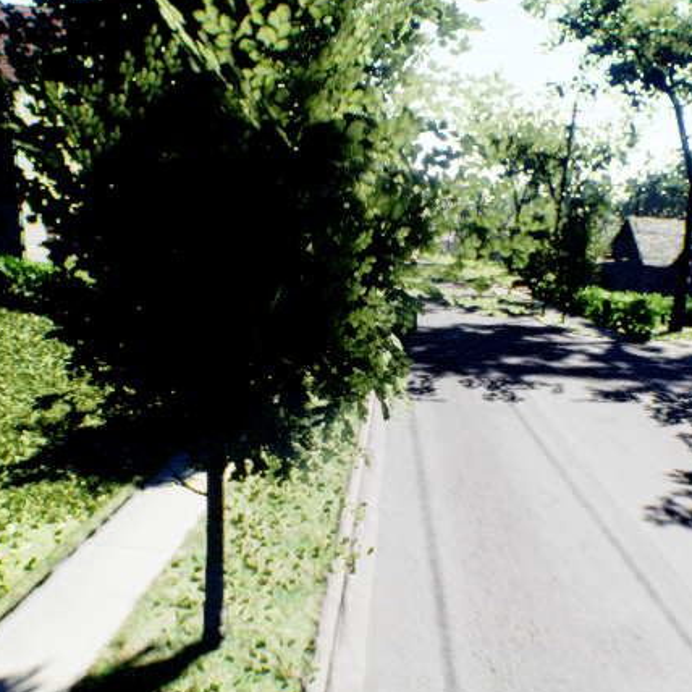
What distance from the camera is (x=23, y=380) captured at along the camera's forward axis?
11.6m

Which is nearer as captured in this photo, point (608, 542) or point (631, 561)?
point (631, 561)

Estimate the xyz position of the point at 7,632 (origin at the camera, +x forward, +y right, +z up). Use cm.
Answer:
(509, -322, -277)

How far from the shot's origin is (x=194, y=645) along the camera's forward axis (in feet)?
16.3

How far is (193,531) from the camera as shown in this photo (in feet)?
22.6

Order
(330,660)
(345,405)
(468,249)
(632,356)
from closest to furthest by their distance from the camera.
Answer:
(468,249) < (345,405) < (330,660) < (632,356)

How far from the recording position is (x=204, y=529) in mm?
6942

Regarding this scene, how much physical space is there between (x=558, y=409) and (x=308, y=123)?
1222 centimetres

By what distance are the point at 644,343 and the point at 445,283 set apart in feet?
94.7

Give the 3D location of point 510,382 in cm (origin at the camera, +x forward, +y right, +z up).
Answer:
(1567, 515, -116)

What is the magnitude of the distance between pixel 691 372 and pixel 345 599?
18.2 m

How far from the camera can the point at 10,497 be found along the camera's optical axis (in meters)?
7.37

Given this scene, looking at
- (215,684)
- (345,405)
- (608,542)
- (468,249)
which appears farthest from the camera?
(608,542)

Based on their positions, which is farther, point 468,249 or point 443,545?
point 443,545

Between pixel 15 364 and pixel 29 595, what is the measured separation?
815 centimetres

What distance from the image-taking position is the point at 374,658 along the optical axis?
502 cm

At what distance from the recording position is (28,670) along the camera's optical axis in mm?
4673

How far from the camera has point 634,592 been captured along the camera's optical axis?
6.10 m

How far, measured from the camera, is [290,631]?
519 centimetres

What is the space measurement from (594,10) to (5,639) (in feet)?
129

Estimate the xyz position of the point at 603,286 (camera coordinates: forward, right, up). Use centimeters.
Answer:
(5288, 2729, 608)

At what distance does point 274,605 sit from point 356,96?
5053 mm

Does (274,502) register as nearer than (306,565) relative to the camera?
No
